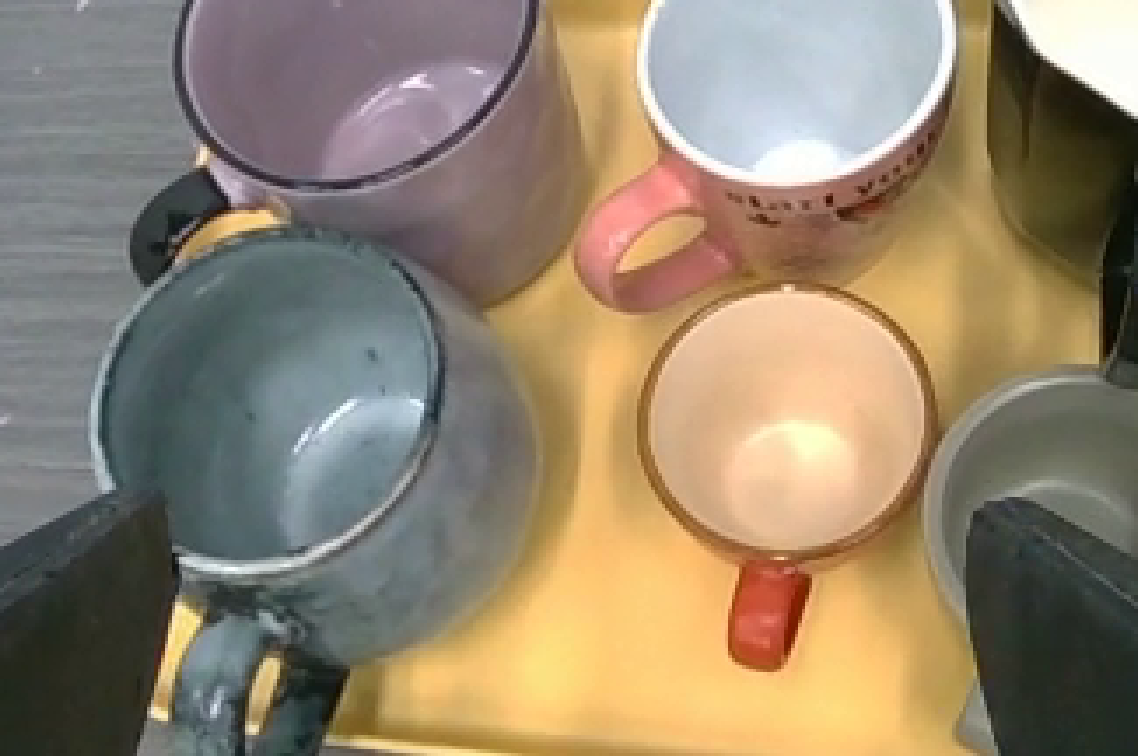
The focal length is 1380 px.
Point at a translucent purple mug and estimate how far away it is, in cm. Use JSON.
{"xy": [372, 89], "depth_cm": 39.7}
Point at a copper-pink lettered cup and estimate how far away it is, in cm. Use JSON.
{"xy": [800, 36], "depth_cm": 33.5}
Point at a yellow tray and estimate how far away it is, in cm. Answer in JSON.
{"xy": [590, 673], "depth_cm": 34.2}
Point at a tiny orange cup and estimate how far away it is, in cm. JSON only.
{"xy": [786, 428], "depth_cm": 34.7}
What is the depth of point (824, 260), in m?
0.327
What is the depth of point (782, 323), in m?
0.319
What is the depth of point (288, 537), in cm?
35.7
